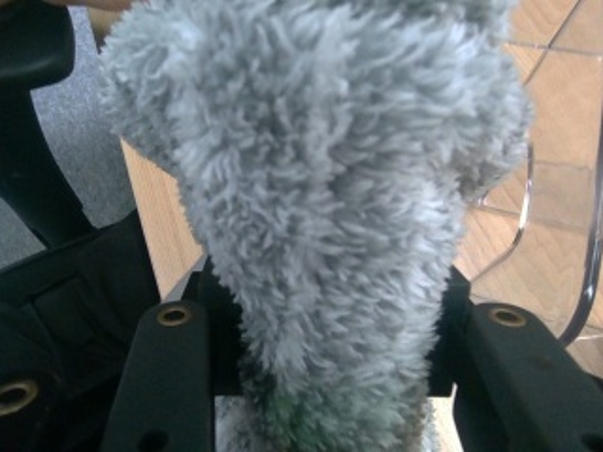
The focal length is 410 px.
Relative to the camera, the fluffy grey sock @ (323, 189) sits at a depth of 0.063 m.
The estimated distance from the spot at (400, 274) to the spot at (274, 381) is 0.030 m.
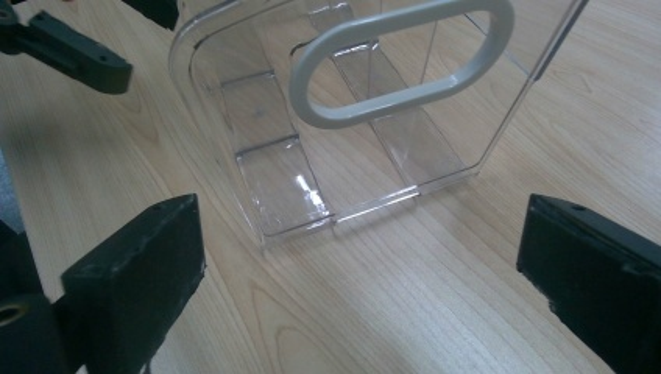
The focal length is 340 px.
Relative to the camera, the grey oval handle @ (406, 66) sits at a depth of 0.286 m.
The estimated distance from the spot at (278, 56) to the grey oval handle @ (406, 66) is 0.112 m.
